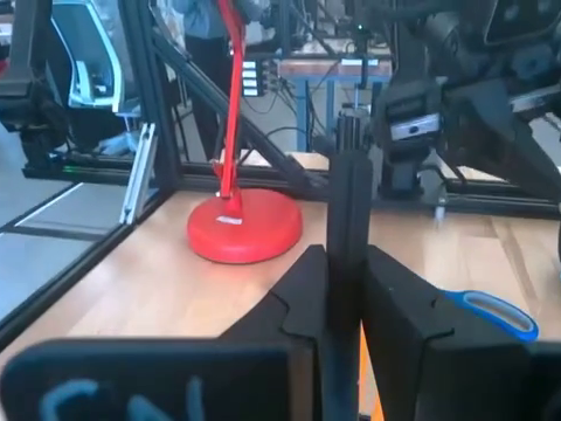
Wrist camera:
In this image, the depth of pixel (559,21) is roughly 0.21 metres.
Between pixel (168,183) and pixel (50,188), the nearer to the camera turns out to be pixel (168,183).
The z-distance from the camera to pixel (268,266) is 0.44 metres.
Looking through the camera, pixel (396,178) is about 0.52 metres away.
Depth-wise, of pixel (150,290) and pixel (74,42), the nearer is pixel (150,290).
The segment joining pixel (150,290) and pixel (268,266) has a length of 0.13 metres.
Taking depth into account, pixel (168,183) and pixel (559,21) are 0.53 metres apart.
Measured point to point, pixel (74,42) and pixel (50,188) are 0.92 metres apart.
